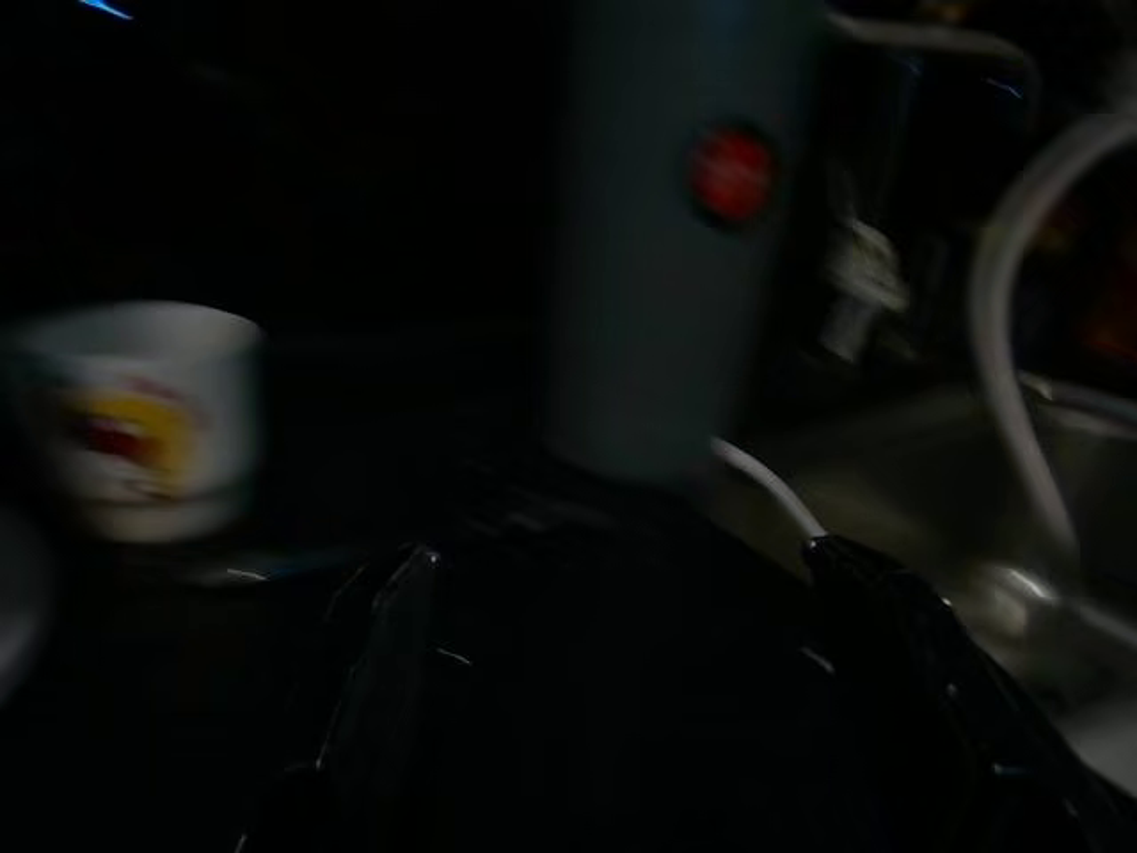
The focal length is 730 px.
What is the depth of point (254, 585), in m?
0.282
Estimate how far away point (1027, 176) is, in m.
0.509
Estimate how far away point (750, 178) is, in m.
0.332
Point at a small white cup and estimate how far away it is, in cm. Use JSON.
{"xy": [139, 400], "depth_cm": 26.8}
